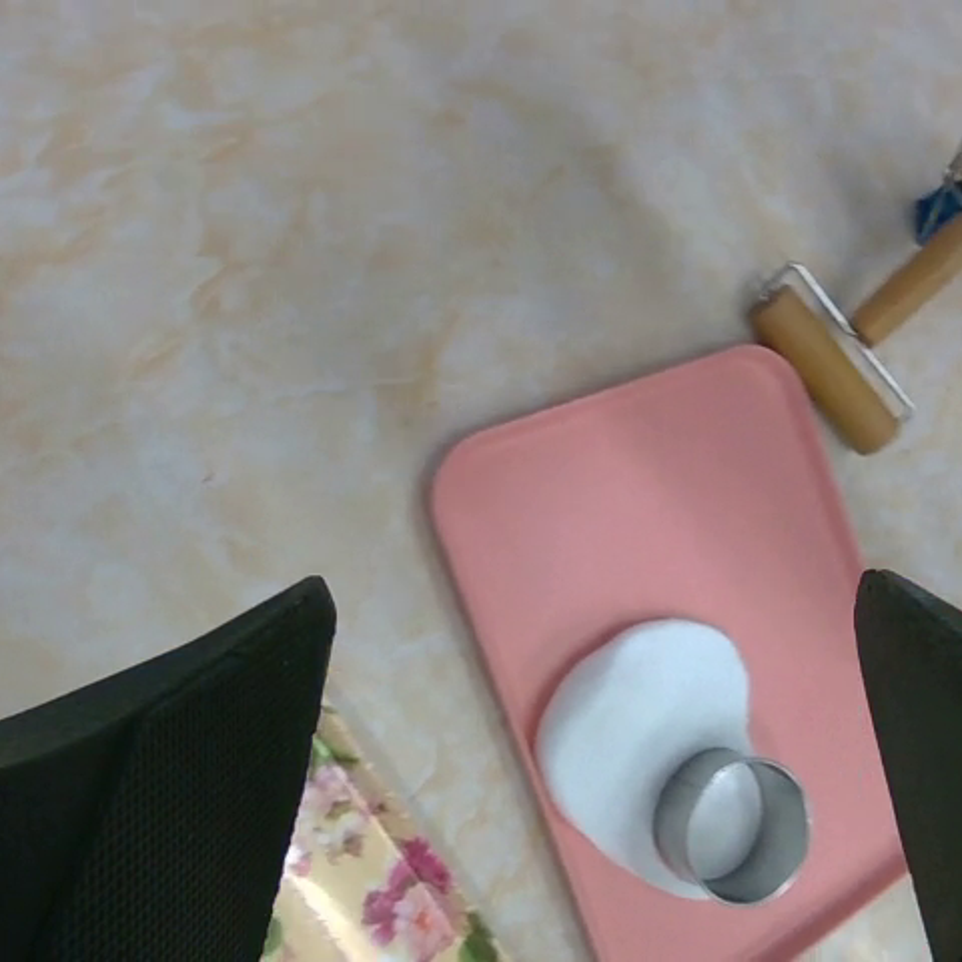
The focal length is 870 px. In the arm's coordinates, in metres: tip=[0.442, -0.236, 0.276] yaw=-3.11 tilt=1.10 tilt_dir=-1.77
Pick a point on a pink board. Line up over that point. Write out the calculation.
Pink board: at (640, 506)
Where the gripper would land: (359, 622)
Offset right in the image ≈ 0.137 m
Offset up in the image ≈ 0.061 m
Image right, in the arm's axes = (cos(yaw), sin(yaw)) = (cos(-3.11), sin(-3.11)) = (-1.000, -0.032)
Image up, in the arm's axes = (-sin(yaw), cos(yaw)) = (0.032, -1.000)
Move = offset right × image right + offset up × image up = 0.137 × (-1.000, -0.032) + 0.061 × (0.032, -1.000) = (-0.135, -0.065) m
New position = tip + move = (0.442, -0.236) + (-0.135, -0.065) = (0.307, -0.301) m
Length of the move = √((-0.135)² + (-0.065)²) = 0.150 m
Lined up to begin with (within 0.02 m)? 0.150 ≥ 0.02, so no
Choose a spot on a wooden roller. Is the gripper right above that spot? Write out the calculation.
Wooden roller: at (794, 331)
Where the gripper would land: (359, 622)
Offset right in the image ≈ 0.218 m
Offset up in the image ≈ 0.158 m
Image right, in the arm's axes = (cos(yaw), sin(yaw)) = (cos(-3.11), sin(-3.11)) = (-1.000, -0.032)
Image up, in the arm's axes = (-sin(yaw), cos(yaw)) = (0.032, -1.000)
Move = offset right × image right + offset up × image up = 0.218 × (-1.000, -0.032) + 0.158 × (0.032, -1.000) = (-0.213, -0.165) m
New position = tip + move = (0.442, -0.236) + (-0.213, -0.165) = (0.229, -0.401) m
Length of the move = √((-0.213)² + (-0.165)²) = 0.269 m
Lined up (within 0.02 m)? 0.269 ≥ 0.02, so no
